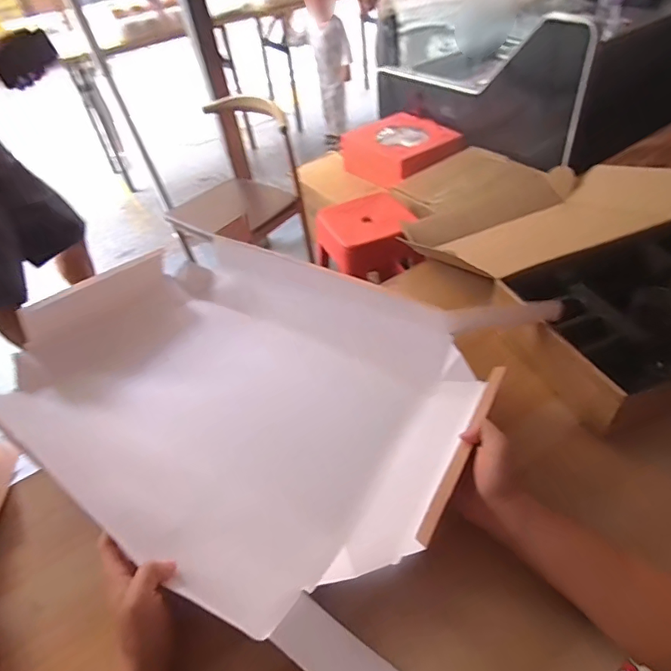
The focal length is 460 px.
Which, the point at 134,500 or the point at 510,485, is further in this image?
the point at 134,500

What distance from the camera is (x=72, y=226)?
167.0 cm

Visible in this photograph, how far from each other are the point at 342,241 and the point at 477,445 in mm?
1146

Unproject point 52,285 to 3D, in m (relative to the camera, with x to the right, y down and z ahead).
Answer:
(-0.951, -0.160, 1.627)

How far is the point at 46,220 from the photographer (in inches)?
61.51

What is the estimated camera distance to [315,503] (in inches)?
21.41

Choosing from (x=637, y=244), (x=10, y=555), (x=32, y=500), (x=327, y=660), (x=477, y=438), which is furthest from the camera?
(x=637, y=244)

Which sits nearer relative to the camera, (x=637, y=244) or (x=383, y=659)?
(x=383, y=659)

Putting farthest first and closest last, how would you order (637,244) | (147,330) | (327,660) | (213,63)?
1. (213,63)
2. (147,330)
3. (637,244)
4. (327,660)

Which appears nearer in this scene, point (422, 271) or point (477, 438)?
point (477, 438)

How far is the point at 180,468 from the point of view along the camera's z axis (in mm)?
578

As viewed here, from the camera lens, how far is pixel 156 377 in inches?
28.58

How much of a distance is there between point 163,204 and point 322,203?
85.5 cm

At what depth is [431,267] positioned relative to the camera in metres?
0.846

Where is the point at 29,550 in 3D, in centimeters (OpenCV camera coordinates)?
(-36.9, 26.1, 55.6)

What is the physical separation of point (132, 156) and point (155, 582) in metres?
2.267

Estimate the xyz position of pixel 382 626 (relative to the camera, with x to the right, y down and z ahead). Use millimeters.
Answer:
(47, 294, 442)

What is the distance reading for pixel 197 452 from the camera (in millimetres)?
607

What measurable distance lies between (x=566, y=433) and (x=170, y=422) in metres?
0.542

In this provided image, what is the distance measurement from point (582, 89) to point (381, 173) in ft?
2.660

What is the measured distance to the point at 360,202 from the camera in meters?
1.665

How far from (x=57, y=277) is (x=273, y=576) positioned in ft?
5.049

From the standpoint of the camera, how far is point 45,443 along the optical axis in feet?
1.779
